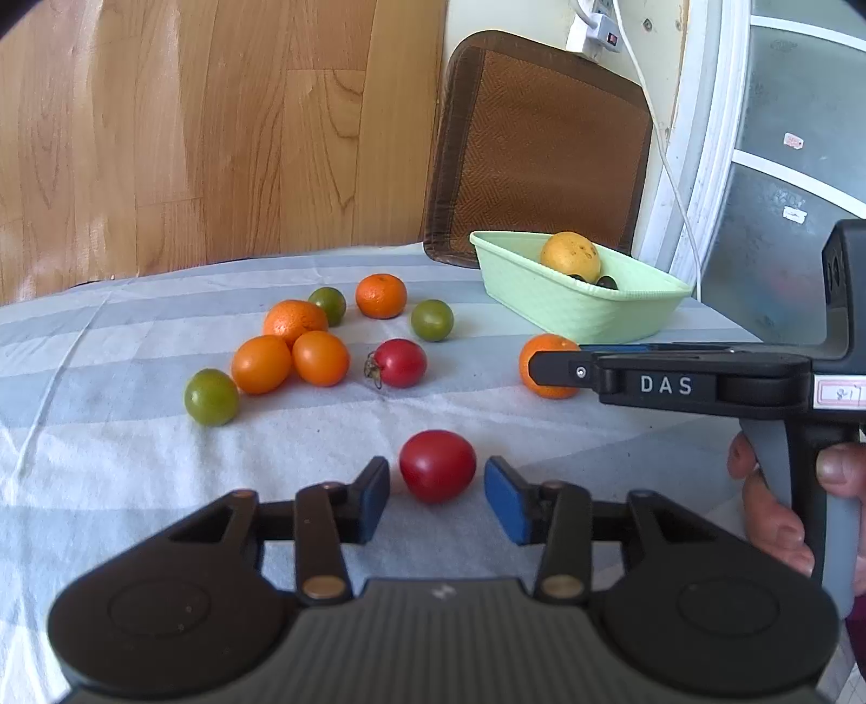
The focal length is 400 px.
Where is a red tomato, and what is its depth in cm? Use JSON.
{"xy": [437, 463], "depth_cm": 14.4}
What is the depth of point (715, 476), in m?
0.192
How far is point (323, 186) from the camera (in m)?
0.418
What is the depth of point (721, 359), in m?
0.115
